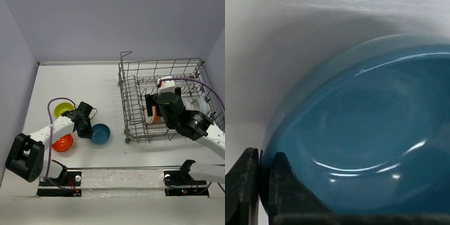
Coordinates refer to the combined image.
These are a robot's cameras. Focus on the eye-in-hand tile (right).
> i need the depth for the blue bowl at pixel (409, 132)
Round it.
It's about 0.18 m away.
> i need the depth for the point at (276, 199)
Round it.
It's about 0.09 m away.
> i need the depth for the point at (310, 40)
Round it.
It's about 0.15 m away.
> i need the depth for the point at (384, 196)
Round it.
It's about 0.19 m away.
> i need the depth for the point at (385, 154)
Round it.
It's about 0.19 m away.
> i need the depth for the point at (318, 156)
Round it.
It's about 0.17 m away.
